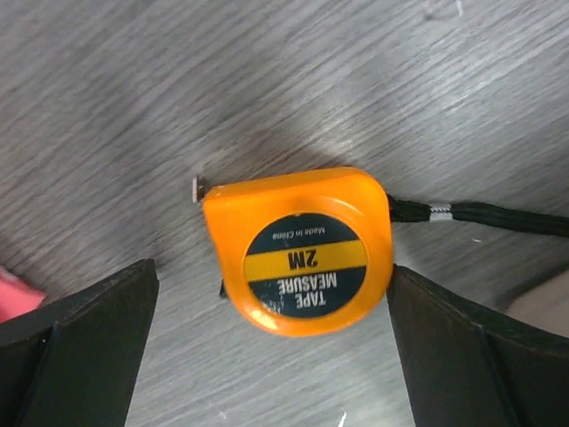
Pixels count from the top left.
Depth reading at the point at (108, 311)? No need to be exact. 4 inches
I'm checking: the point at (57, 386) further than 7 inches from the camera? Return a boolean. false
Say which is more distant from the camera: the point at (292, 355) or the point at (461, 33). the point at (292, 355)
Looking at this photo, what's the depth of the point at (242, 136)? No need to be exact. 5 inches
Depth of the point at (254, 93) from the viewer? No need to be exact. 5 inches
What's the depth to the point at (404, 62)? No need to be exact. 5 inches
